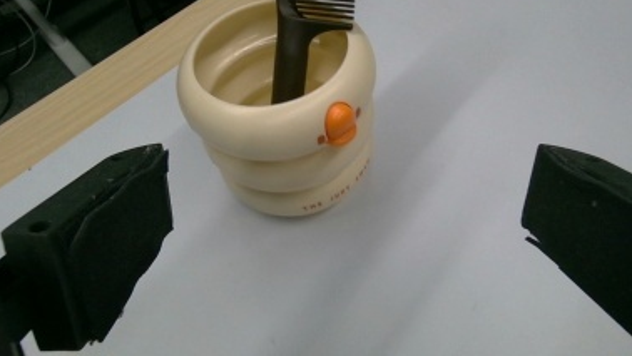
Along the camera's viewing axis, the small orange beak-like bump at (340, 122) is 16.4 cm out.
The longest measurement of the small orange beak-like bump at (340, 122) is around 2.1 cm.
